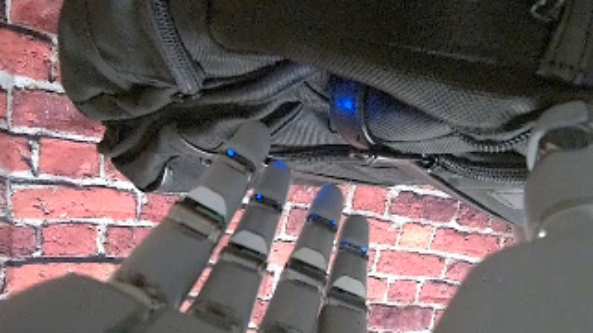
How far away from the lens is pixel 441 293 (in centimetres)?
101.4

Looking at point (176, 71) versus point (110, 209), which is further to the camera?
point (110, 209)

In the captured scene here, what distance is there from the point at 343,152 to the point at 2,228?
2.324 ft

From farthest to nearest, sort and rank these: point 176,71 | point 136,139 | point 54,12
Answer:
point 54,12, point 136,139, point 176,71

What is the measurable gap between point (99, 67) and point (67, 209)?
56.9cm

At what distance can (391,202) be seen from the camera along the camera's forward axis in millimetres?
944

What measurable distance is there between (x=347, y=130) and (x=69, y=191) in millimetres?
699

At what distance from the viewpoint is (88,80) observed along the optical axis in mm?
307

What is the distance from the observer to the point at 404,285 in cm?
99.2

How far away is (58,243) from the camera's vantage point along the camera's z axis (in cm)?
76.8

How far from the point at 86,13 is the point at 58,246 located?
63.6cm

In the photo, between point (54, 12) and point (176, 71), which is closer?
point (176, 71)

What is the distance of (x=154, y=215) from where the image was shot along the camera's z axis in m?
0.822

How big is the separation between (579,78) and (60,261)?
33.61 inches

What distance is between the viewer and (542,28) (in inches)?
4.46

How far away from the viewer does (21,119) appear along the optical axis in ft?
2.344

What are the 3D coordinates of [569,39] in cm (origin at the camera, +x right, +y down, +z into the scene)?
(7.5, -3.2, 11.3)

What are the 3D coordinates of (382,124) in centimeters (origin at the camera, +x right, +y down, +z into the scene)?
(3.8, -1.6, 18.0)

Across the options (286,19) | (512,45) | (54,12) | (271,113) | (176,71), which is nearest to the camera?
(512,45)

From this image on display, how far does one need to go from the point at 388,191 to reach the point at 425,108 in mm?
826

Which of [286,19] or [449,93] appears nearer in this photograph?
[449,93]

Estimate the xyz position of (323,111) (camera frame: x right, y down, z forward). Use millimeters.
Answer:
(16, -26, 232)

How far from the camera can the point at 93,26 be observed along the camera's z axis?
0.832 feet
